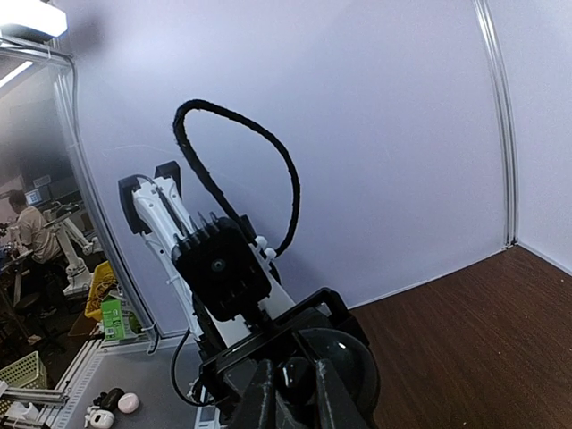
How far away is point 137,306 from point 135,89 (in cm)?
51.2

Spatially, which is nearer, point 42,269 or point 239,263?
point 239,263

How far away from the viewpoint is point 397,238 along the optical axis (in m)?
0.698

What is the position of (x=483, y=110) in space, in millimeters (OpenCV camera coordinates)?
(485, -257, 628)

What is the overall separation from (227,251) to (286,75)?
1.719 ft

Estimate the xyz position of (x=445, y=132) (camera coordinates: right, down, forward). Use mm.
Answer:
(366, -189, 636)

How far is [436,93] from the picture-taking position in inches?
23.92

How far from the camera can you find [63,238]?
1.051m

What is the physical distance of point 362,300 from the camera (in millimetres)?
738

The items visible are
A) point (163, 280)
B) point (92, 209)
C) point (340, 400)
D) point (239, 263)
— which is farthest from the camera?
point (163, 280)

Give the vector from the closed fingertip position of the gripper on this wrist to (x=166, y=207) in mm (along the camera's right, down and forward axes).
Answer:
(-159, -61, 273)

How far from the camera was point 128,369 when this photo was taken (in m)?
0.598

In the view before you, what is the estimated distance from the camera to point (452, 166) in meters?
0.662

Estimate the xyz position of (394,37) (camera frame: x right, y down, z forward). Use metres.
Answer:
(0.229, -0.384, 0.564)

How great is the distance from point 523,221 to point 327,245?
1.827ft

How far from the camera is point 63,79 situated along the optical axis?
50.6 centimetres

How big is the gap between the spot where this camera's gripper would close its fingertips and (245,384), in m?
0.057

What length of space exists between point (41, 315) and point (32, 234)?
50.00 inches

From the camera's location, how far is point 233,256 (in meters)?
0.143

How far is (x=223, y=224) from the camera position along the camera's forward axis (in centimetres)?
13.7

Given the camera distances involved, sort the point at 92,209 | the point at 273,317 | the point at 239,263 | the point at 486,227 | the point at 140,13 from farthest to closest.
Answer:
the point at 486,227
the point at 92,209
the point at 140,13
the point at 273,317
the point at 239,263

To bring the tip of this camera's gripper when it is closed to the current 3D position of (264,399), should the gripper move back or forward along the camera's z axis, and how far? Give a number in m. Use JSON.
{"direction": "back", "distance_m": 0.027}

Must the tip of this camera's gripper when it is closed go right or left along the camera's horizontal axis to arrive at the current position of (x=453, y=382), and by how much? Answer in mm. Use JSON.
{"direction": "right", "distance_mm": 258}

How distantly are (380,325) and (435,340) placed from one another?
0.409ft

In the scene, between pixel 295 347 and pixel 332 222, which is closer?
pixel 295 347

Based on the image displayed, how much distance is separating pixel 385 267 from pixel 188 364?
520 millimetres

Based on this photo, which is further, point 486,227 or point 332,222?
point 486,227
